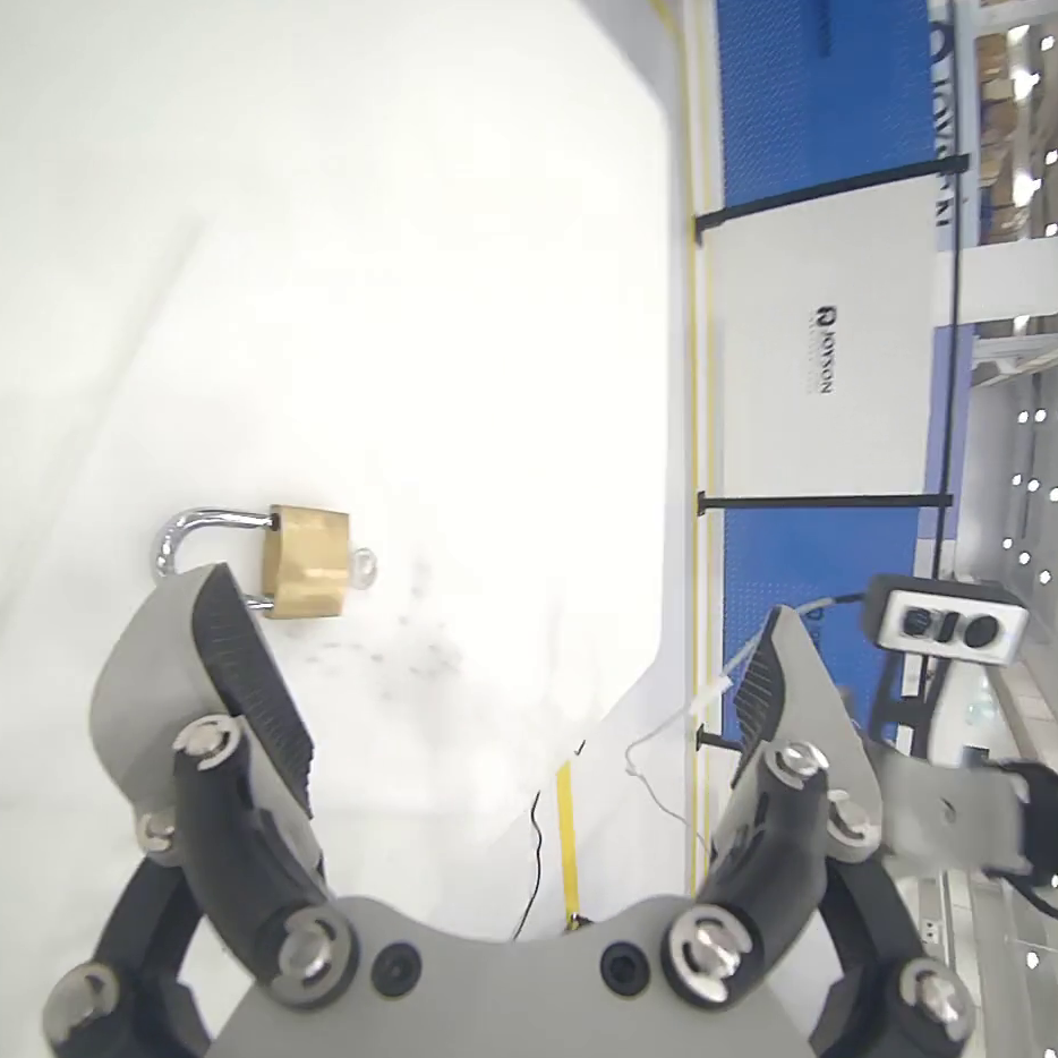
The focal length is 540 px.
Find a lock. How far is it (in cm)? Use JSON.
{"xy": [312, 563], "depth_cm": 21.7}
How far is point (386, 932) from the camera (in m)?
0.06
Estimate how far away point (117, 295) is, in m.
0.16
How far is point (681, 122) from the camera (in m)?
2.38
